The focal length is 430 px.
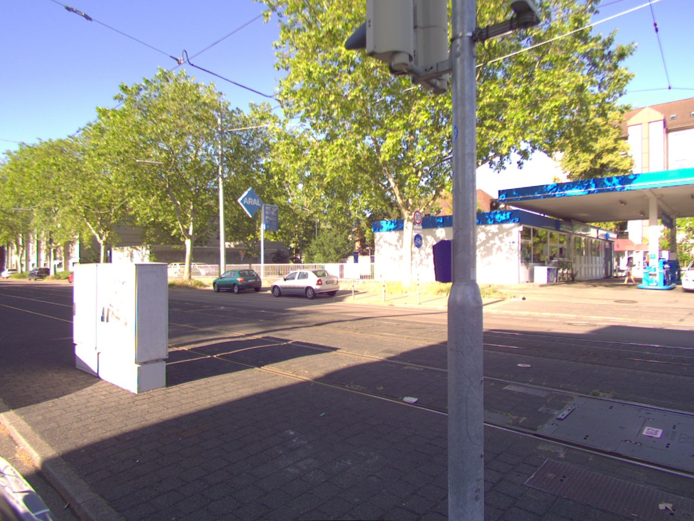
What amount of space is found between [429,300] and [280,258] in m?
38.2

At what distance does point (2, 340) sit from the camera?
27.7 ft

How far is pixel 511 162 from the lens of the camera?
20.9 meters

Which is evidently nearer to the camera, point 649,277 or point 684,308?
point 684,308

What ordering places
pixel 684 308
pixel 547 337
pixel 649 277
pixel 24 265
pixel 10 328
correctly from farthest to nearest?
pixel 24 265 > pixel 649 277 > pixel 684 308 > pixel 10 328 > pixel 547 337

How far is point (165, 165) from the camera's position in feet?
100

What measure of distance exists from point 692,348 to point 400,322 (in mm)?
5513

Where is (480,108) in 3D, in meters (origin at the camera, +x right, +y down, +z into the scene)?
(0.59, -0.65, 1.90)

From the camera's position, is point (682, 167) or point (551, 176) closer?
point (682, 167)

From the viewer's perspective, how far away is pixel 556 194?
21239mm

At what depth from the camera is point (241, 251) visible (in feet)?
176

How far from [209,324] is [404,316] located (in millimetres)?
5281

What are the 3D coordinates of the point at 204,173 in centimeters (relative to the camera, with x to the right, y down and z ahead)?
(-1166, -693, 3559)

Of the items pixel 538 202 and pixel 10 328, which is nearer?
pixel 10 328

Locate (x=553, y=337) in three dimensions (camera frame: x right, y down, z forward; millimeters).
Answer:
(3902, 1408, 8161)

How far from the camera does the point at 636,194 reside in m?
21.0

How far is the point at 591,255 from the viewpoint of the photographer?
3461cm

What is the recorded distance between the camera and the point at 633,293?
61.2 ft

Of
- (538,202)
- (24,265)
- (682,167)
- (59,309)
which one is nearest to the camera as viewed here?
(59,309)

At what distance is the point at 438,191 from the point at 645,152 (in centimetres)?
4271

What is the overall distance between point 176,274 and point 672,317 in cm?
3646

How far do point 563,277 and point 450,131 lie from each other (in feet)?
86.3

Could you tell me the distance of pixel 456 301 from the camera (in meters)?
17.9
